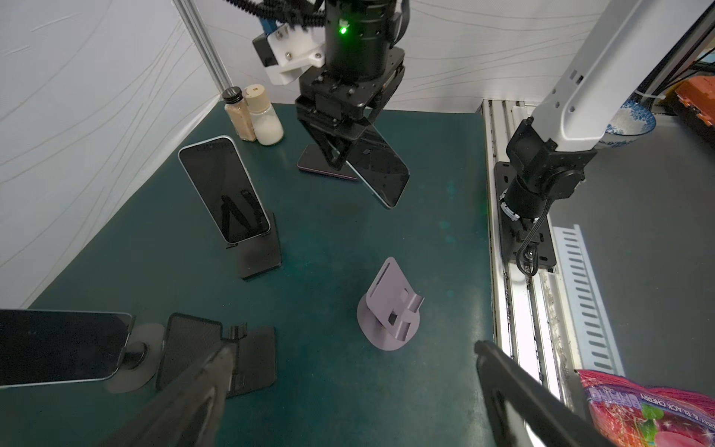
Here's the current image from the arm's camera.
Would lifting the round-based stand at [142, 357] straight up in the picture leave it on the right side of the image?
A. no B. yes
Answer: A
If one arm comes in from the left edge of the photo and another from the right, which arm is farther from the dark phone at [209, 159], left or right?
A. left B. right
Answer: B
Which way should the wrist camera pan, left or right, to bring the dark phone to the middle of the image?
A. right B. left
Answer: B
